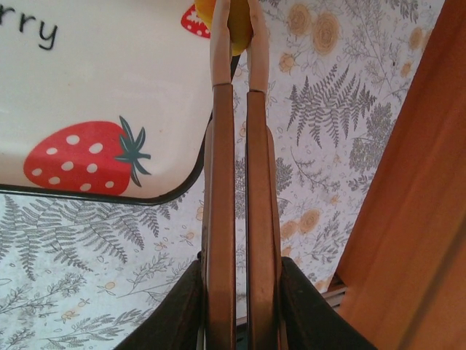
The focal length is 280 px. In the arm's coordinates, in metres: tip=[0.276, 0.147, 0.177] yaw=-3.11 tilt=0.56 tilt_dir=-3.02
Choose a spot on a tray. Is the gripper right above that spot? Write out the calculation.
Tray: at (95, 80)
Spot straight below the gripper: (127, 148)
Gap right in the image: about -0.013 m
Gap up in the image: about 0.052 m
Image right, in the arm's axes = (cos(yaw), sin(yaw)) = (cos(-3.11), sin(-3.11)) = (-1.000, -0.032)
Image up, in the arm's axes = (-sin(yaw), cos(yaw)) = (0.032, -1.000)
Move = gap right * image right + gap up * image up = -0.013 * (-1.000, -0.032) + 0.052 * (0.032, -1.000) = (0.015, -0.052) m
Goal = tip + move = (0.276, 0.147) + (0.015, -0.052) = (0.291, 0.095) m
Length of the move = sqrt(0.015^2 + (-0.052)^2) = 0.054 m
Lined up (within 0.02 m)? 0.054 >= 0.02, so no
